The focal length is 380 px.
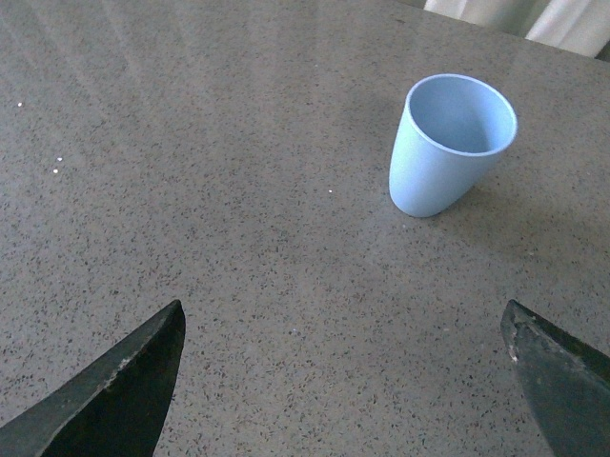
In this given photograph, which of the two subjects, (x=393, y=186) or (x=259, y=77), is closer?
(x=393, y=186)

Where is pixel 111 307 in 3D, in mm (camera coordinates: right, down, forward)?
(-149, 57, 292)

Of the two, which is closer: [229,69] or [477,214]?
[477,214]

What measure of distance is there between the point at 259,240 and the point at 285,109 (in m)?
0.159

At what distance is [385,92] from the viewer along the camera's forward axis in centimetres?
42.2

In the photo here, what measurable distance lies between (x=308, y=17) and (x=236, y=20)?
3.60 inches

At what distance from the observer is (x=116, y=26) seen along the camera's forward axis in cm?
46.7

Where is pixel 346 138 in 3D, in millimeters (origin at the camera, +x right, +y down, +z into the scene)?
(42, -97, 386)

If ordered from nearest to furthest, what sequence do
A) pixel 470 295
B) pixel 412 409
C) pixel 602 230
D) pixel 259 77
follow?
pixel 412 409 < pixel 470 295 < pixel 602 230 < pixel 259 77

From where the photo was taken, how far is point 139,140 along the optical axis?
0.376 meters

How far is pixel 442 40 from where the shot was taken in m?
0.473

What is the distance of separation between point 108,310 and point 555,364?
0.295m

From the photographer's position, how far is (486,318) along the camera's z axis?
298 mm

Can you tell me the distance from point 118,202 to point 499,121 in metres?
0.322

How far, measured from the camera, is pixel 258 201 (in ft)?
1.128

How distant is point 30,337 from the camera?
28.0 centimetres

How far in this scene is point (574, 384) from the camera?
7.6 centimetres
